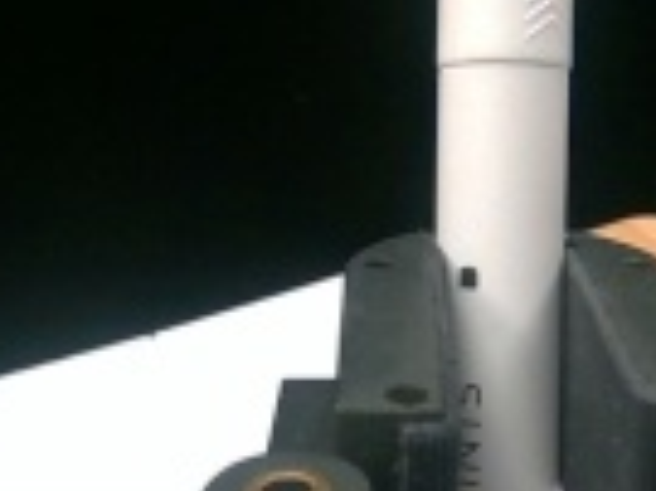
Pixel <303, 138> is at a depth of 1025 millimeters.
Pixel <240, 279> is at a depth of 1029 millimeters.
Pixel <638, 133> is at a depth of 1378 millimeters.
